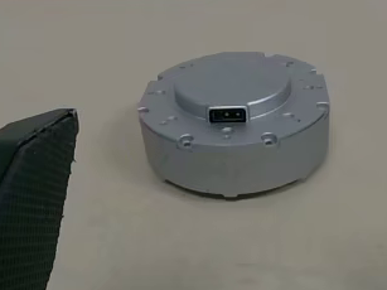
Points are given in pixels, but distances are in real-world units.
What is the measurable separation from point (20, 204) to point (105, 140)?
0.619 feet

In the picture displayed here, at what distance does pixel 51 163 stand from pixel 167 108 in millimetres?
140

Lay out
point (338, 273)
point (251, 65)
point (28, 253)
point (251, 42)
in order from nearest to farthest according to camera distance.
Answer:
point (28, 253) → point (338, 273) → point (251, 65) → point (251, 42)

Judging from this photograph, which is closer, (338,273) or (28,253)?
(28,253)

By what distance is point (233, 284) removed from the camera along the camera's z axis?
180mm

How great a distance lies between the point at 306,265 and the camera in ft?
0.594

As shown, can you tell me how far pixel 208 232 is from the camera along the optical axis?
0.202 meters

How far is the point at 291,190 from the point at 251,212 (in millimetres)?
21

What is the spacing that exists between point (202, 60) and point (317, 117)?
6.8 centimetres

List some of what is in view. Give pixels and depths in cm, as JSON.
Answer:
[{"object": "lid", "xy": [228, 87], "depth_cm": 21.9}]

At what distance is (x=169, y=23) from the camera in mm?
383

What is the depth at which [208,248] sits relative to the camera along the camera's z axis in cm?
19.4

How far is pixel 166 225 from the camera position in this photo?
20.8 cm

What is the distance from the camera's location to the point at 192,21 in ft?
1.245

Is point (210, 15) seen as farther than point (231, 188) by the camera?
Yes

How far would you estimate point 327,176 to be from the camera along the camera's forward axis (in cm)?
21.8

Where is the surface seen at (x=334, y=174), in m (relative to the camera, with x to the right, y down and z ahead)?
(0.062, 0.013, 0.218)

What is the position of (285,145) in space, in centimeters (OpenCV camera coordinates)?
(3.7, 0.0, 20.1)
